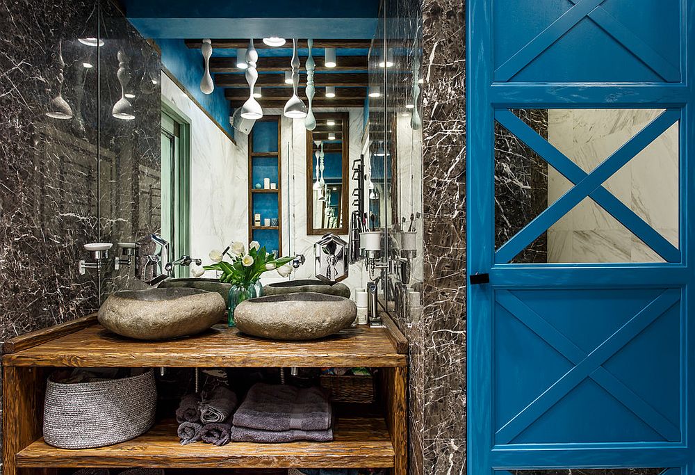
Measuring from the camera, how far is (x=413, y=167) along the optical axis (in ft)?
4.67

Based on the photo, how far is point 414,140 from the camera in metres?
1.40

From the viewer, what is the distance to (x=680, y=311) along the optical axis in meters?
1.28

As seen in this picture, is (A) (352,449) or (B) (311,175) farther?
(B) (311,175)

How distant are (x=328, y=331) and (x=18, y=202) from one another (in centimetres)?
105

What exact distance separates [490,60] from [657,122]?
499 mm

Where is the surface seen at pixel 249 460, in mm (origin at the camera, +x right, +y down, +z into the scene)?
(-295, 673, 1401)

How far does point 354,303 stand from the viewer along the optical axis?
1786mm

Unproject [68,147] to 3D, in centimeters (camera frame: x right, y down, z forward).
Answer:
(-101, -33, 168)

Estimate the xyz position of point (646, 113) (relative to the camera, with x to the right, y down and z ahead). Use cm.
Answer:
(83, -34, 128)

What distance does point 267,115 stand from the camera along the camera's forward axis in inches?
80.6

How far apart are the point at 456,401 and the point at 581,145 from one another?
79 cm

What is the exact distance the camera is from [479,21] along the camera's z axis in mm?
1244

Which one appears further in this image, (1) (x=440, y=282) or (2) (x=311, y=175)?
(2) (x=311, y=175)

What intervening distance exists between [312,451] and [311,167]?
1145mm

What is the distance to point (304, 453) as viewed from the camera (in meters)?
1.41

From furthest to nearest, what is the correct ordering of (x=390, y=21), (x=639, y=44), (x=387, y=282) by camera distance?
(x=387, y=282), (x=390, y=21), (x=639, y=44)

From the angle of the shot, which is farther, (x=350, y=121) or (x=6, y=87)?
(x=350, y=121)

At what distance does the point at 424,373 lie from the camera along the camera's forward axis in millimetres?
1270

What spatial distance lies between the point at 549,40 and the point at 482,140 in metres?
0.33

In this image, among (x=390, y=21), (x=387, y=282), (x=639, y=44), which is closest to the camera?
(x=639, y=44)

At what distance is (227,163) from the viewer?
2.03 m

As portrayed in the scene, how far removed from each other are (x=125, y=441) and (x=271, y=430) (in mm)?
464
